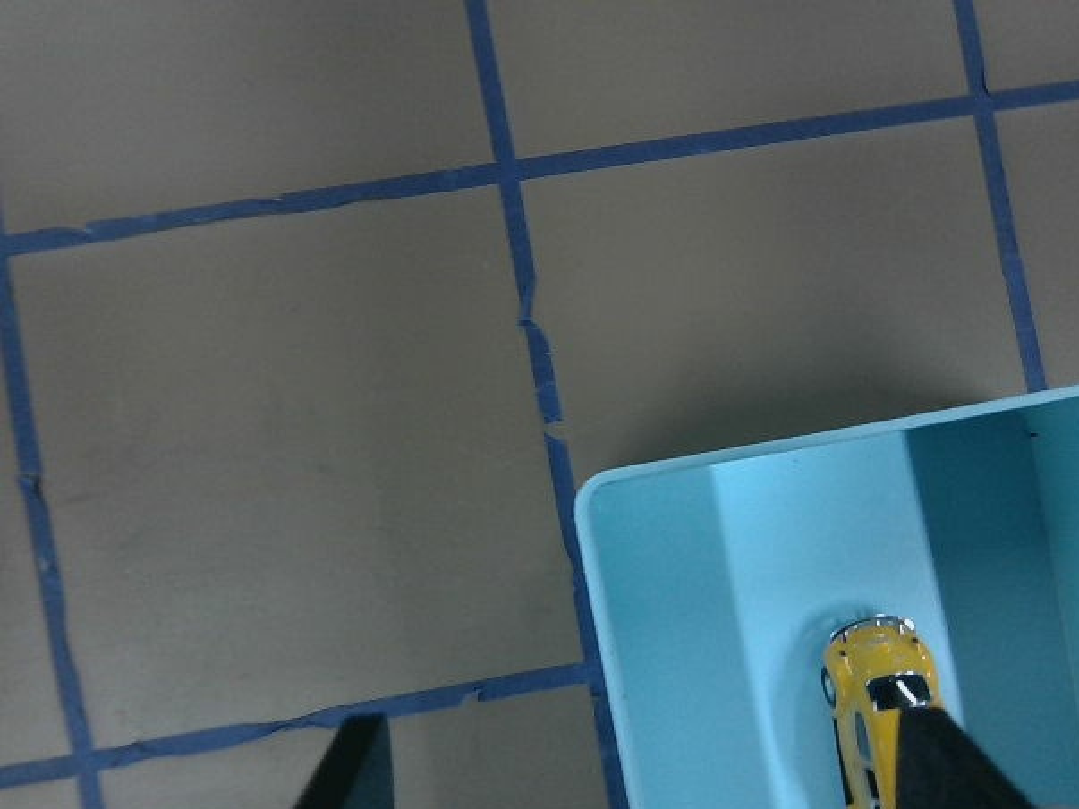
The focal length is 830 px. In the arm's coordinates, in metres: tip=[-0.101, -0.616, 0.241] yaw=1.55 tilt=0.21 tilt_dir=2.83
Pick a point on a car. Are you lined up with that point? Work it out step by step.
Car: pixel (881, 672)
Going straight down, the gripper lands at: (574, 596)
Gap right in the picture ≈ 0.133 m
Gap up in the picture ≈ -0.033 m
Picture right, in the arm's axes = (cos(yaw), sin(yaw)) = (cos(1.55), sin(1.55)) = (0.021, 1.000)
Picture up, in the arm's axes = (-sin(yaw), cos(yaw)) = (-1.000, 0.021)
Move = gap right × picture right + gap up × picture up = 0.133 × (0.021, 1.000) + (-0.033) × (-1.000, 0.021) = (0.036, 0.132) m
Target = tip + move = (-0.101, -0.616) + (0.036, 0.132) = (-0.065, -0.484) m
Distance to move = √(0.036² + 0.132²) = 0.137 m
Lined up (within 0.02 m)? 0.137 ≥ 0.02, so no
